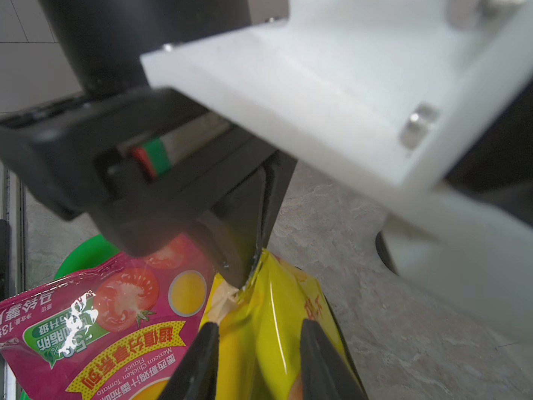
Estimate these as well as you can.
Prompt: how much left or right till im lined up with the magenta bag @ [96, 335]
(in centimetres) Just the number. Positive means right.
Response: -13.9

Prompt: Estimate the distance from the camera to the magenta bag. (in centimetres) Just the number.
Response: 21.3

